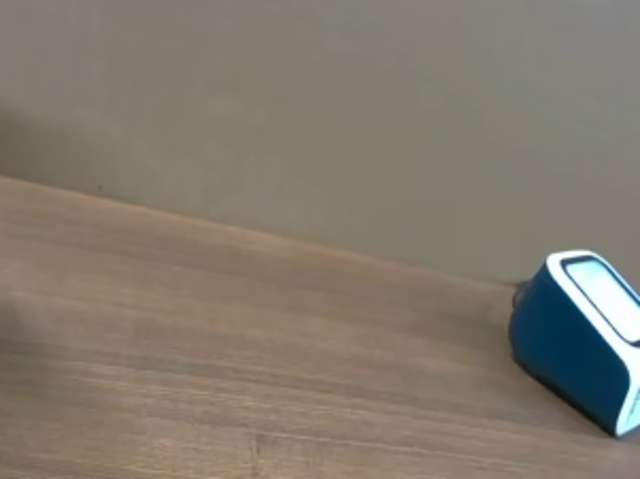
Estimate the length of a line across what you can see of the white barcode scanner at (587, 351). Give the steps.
Physical size ≈ 9.9 cm
Edge pixels: (554, 391), (637, 294)
Apparent size = √((637 − 554)² + (391 − 294)²) = 128 px
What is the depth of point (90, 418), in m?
0.358
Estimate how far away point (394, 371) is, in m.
0.484
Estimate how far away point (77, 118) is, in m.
0.568
